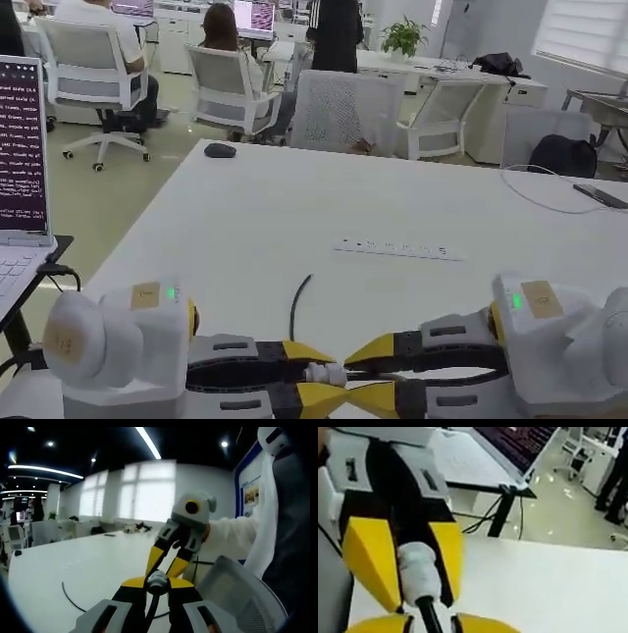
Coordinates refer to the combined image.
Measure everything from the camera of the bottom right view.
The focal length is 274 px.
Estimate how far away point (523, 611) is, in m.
0.439
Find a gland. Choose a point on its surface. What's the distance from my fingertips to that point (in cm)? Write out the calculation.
Where the fingertips would meet: pixel (446, 619), depth ≈ 12.5 cm
Gland: pixel (416, 563), depth ≈ 13.1 cm
Ahead = object depth - fingertip depth = 13.1 - 12.5 = 0.6 cm
Right of the fingertips ≈ -1.4 cm
Down from the fingertips ≈ -2.8 cm
Distance = √(ahead² + right² + down²) = √(0.6² + (-1.4)² + (-2.8)²) = 3.2 cm
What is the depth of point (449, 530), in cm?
16.1
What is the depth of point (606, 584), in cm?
56.1
